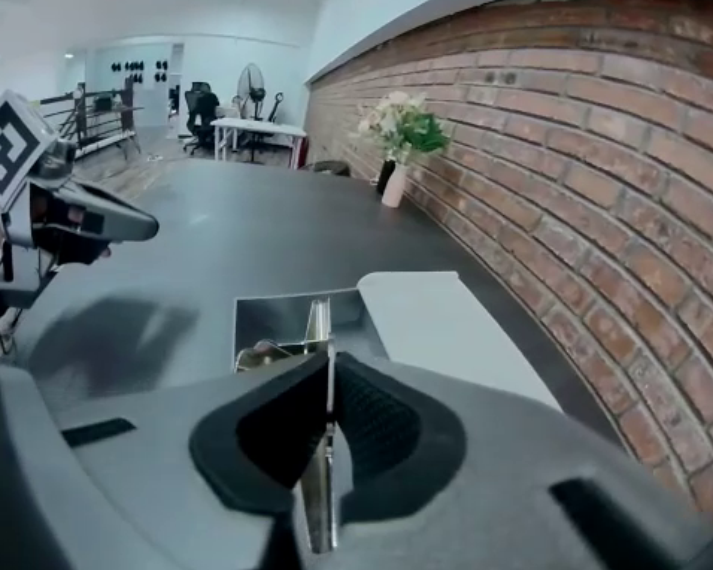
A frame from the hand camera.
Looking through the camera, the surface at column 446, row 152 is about 60.2 cm away.
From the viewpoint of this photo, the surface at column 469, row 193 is 54.9 cm away.
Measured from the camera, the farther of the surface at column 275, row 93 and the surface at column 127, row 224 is the surface at column 275, row 93.
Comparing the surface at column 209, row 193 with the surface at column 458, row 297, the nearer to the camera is the surface at column 458, row 297.
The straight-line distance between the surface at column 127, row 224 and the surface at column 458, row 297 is 35.4 cm.
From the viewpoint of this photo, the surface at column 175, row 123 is 312.9 cm away.
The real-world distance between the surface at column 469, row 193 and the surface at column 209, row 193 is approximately 66.3 cm.
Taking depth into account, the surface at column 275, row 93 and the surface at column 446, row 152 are 449.7 cm apart.
